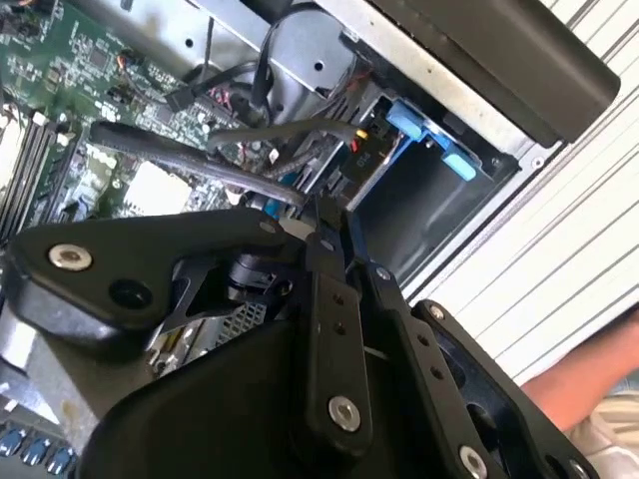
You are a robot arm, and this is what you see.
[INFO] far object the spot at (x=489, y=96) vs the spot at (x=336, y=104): The spot at (x=336, y=104).
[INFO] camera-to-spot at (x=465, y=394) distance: 101 millimeters.
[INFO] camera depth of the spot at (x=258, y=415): 64 millimeters.
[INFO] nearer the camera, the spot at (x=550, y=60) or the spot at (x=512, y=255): The spot at (x=550, y=60).
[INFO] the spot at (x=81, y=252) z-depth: 70 millimeters.
